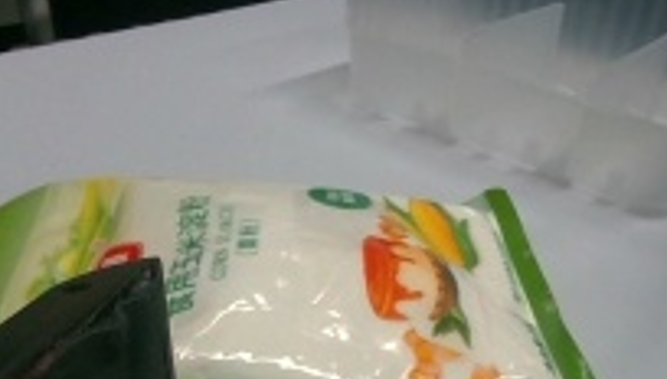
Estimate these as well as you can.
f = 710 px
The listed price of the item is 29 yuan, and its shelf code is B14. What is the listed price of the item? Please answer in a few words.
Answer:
29 yuan
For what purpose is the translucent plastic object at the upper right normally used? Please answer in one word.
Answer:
Storage
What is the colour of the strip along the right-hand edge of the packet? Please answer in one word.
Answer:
Green
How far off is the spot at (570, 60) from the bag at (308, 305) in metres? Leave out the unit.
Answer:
0.334
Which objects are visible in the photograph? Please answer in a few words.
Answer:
A corn starch packet, a translucent plastic container, a black gripper part and a white surface
